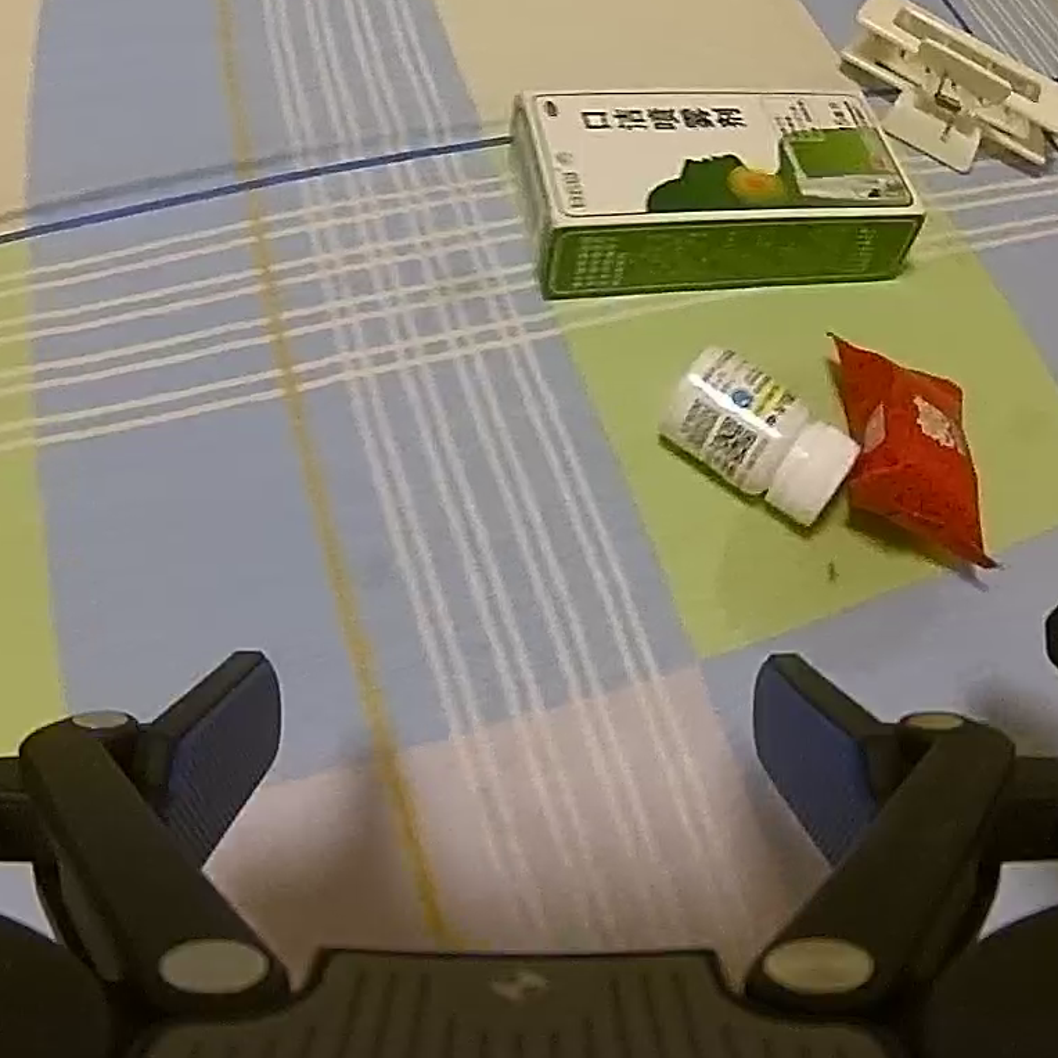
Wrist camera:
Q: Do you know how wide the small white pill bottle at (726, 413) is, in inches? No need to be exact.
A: around 1 inch
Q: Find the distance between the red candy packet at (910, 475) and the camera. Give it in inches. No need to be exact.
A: around 9 inches
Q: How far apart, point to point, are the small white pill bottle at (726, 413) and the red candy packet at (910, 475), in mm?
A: around 47 millimeters
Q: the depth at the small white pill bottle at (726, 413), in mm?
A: around 236 millimeters
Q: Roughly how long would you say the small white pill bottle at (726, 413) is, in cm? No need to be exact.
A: around 5 centimeters
